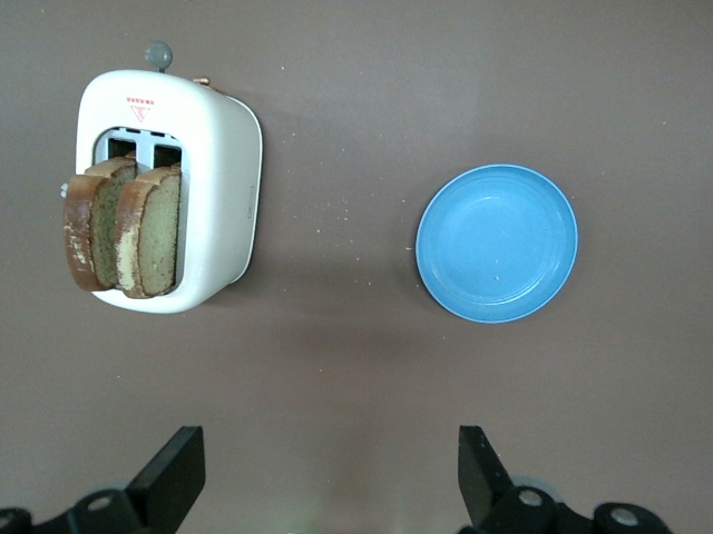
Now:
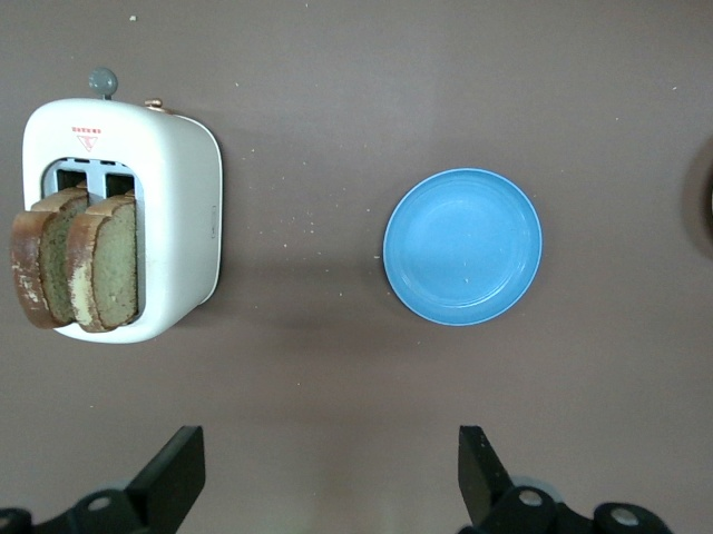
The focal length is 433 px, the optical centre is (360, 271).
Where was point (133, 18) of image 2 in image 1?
[186, 0]
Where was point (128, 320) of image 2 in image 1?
[165, 290]
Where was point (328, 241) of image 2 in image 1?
[361, 230]
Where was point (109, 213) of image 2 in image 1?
[158, 181]
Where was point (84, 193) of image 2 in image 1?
[132, 162]
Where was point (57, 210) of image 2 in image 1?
[108, 176]
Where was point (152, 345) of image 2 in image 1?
[183, 318]
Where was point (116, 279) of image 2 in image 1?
[158, 248]
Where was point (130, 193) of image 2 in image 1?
[176, 165]
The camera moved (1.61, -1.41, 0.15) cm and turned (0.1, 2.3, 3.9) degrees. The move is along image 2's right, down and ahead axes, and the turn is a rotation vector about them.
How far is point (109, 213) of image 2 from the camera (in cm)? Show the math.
Match in image 1: (158, 181)
Lens distortion: small
Without the rotation = (158, 181) rotated by (-0.1, -2.3, -3.9) degrees = (131, 195)
Shift in x = 131 − 109 = 22 px
Pixels from centre = 131 − 360 = -229 px
Depth = (focal length × move right − pixels from centre × move ahead) / shift = (433 × 1.61 − (-229) × 0.15) / 22 = (697.13 − (-34.35)) / 22 = 731.48 / 22 = 33.2 cm
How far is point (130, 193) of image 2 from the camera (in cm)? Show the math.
Match in image 1: (176, 165)
Lens distortion: small
Without the rotation = (176, 165) rotated by (-0.1, -2.3, -3.9) degrees = (148, 177)
Shift in x = 148 − 130 = 18 px
Pixels from centre = 148 − 360 = -212 px
Depth = (focal length × move right − pixels from centre × move ahead) / shift = (433 × 1.61 − (-212) × 0.15) / 18 = (697.13 − (-31.8)) / 18 = 728.93 / 18 = 40.5 cm
